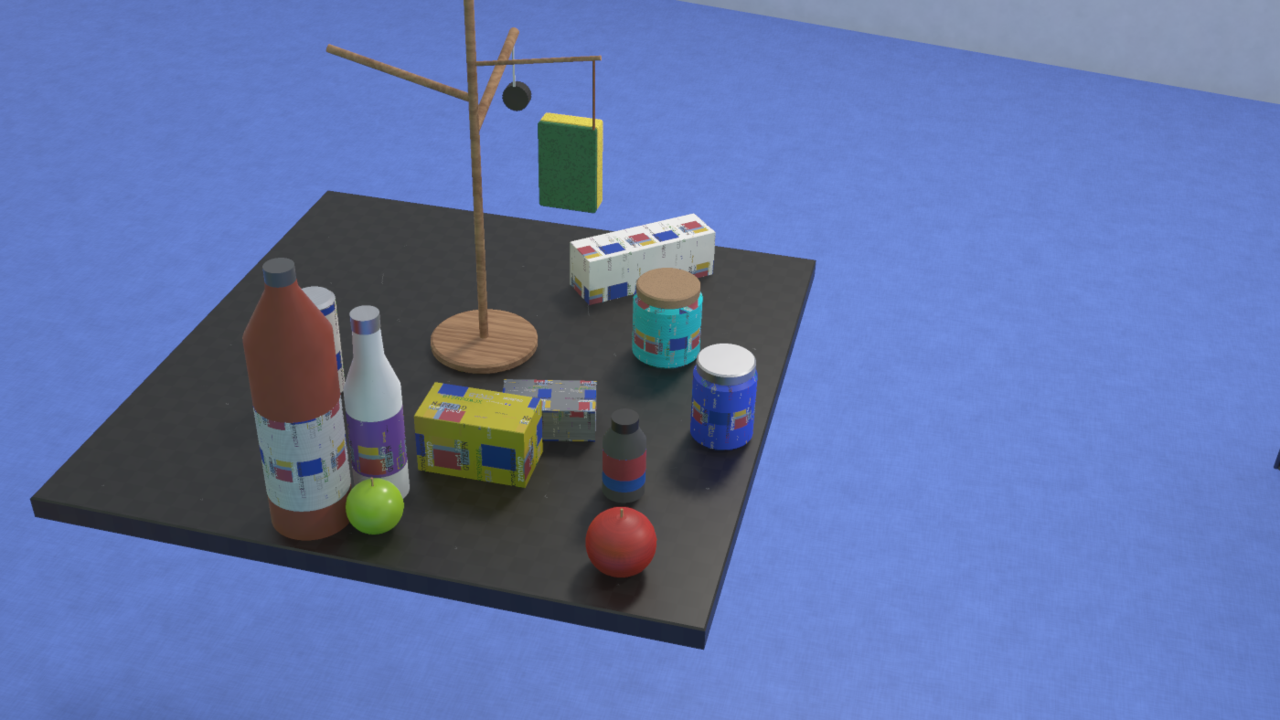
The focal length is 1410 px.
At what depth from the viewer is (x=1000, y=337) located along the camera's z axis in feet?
11.012

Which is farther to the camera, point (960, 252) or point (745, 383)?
point (960, 252)

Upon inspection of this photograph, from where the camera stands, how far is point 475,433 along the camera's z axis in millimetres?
1545

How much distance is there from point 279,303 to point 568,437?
415 mm

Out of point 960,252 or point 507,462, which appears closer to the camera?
point 507,462

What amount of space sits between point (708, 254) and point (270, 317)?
75.1 centimetres

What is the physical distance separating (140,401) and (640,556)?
0.676 meters

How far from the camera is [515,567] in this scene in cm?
146.4

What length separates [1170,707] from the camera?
2.398 m

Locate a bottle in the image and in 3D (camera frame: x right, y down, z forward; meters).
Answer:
(297, 407), at (-0.340, 0.048, 1.397)

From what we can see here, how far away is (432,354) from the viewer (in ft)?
5.871

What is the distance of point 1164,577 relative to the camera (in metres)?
2.670

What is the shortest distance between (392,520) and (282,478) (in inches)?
4.82

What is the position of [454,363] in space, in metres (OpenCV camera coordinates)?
(-0.231, 0.004, 1.754)

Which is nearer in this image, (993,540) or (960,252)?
(993,540)

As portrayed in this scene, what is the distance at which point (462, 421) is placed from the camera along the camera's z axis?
1544mm

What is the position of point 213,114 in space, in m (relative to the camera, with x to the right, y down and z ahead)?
(-1.304, -0.751, 4.302)

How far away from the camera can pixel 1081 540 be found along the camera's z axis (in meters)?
2.752
